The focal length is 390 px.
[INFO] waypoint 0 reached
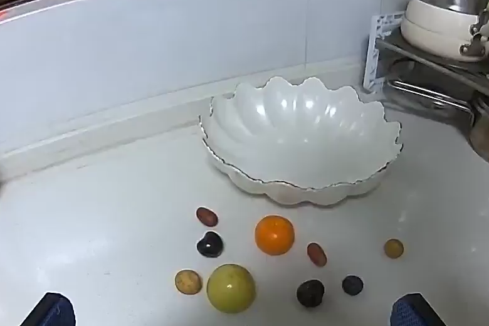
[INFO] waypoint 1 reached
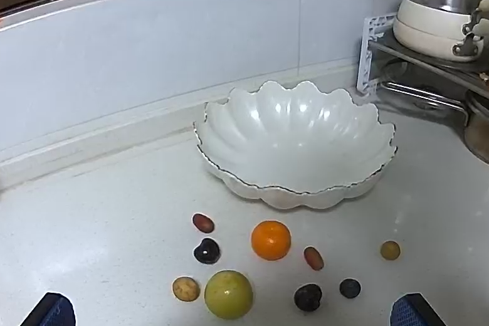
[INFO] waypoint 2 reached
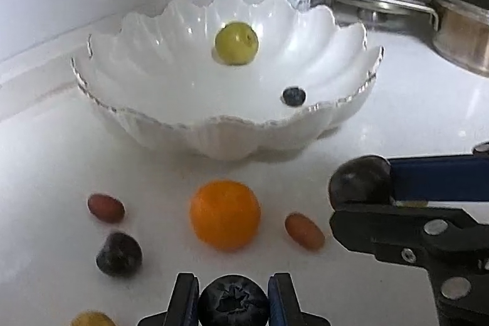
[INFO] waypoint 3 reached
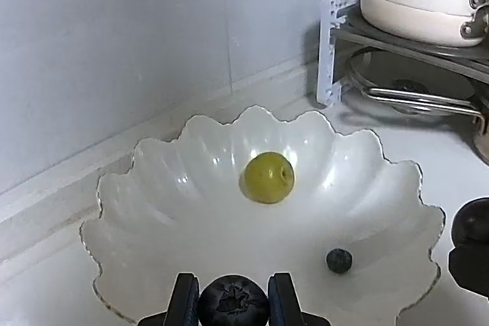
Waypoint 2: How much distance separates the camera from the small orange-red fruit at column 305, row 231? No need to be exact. 24 centimeters
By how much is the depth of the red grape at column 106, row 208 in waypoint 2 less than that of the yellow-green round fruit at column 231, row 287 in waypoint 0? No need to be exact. 9 centimeters
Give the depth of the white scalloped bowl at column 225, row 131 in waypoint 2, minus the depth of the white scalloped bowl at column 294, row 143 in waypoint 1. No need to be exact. -36 centimeters
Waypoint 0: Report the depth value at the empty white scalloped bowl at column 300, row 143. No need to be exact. 59 centimeters
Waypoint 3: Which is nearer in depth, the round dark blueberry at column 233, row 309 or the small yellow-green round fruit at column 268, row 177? The round dark blueberry
